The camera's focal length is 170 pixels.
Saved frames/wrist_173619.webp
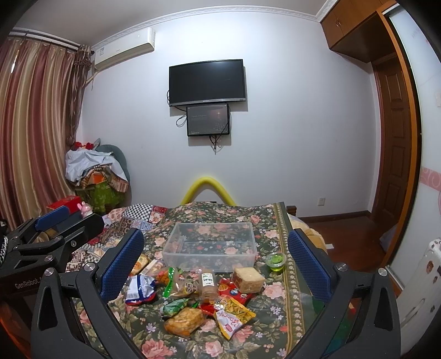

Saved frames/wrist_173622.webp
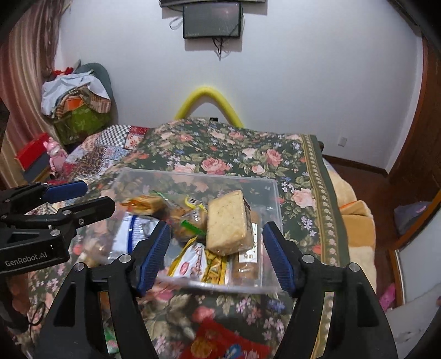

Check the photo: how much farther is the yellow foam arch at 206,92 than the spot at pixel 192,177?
Roughly 91 cm
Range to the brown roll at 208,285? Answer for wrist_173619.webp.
Roughly 33 cm
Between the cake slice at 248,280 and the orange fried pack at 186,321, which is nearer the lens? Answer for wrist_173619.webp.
The orange fried pack
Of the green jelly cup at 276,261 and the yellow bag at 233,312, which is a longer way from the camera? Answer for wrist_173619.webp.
The green jelly cup
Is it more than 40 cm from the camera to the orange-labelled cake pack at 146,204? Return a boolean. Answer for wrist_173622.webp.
False
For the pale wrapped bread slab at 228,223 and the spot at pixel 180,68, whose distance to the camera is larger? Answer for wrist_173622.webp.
The spot at pixel 180,68
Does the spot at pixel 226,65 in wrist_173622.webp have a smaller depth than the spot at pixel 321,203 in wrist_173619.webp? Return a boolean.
True
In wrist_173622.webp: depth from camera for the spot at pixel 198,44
Roughly 92 cm
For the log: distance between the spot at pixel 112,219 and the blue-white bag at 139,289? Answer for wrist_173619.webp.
Roughly 98 cm
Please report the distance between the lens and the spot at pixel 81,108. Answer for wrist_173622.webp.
Roughly 98 cm
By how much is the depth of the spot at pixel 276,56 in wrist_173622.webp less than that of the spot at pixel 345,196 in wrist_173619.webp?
68 cm
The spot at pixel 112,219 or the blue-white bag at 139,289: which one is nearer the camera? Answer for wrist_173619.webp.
The blue-white bag at 139,289
